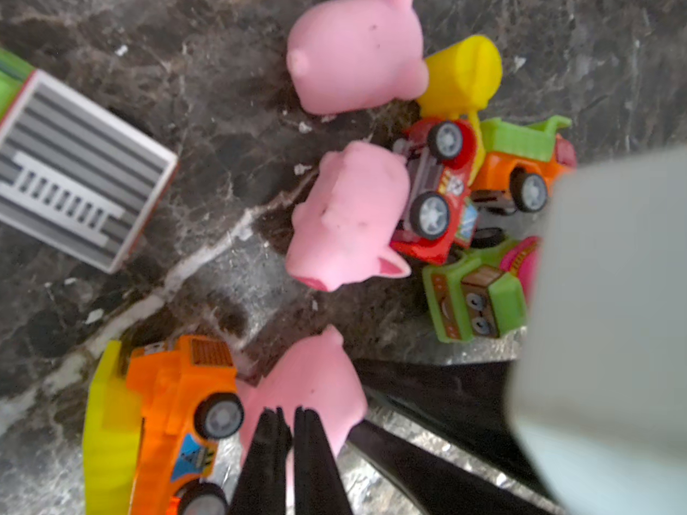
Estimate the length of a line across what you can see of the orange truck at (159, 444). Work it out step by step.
Real size: about 3.1 cm
Edges: (83, 444), (218, 444)
Size in pixels = 218 - 83 = 135 px
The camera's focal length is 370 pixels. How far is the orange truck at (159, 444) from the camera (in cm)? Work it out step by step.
Depth = focal length * real size / size in pixels = 370 * 3.1 / 135 = 8.5 cm
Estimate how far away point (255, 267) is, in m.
0.123
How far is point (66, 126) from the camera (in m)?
0.069
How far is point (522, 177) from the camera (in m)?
0.124
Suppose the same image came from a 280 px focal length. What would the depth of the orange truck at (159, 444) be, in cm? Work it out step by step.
Depth = focal length * real size / size in pixels = 280 * 3.1 / 135 = 6.4 cm
